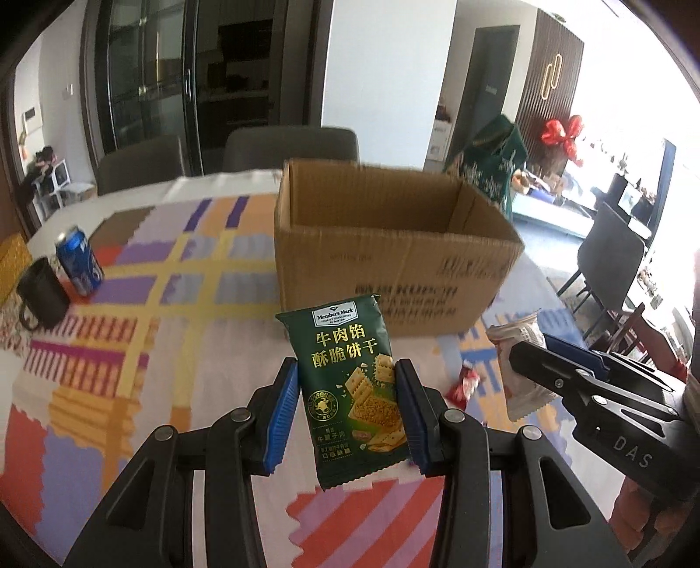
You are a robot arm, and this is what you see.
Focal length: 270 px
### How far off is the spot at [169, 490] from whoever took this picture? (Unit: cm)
I'd say 4.4 centimetres.

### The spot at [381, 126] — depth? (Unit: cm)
119.5 centimetres, roughly.

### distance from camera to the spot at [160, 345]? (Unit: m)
It's about 0.266 metres away.

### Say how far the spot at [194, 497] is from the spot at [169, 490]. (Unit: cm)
Approximately 20.1 centimetres.

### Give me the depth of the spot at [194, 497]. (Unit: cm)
The camera is 16.3 centimetres from the spot at [194, 497].

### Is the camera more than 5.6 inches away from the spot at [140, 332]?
Yep

